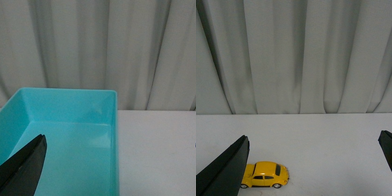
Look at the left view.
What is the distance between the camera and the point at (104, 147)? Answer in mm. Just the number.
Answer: 432
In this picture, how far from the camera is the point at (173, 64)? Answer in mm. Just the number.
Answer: 460
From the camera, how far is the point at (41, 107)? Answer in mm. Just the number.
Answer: 489
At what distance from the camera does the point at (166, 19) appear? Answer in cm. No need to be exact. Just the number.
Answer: 42
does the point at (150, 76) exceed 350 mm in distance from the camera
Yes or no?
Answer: yes
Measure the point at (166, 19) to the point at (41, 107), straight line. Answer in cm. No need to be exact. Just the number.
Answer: 37
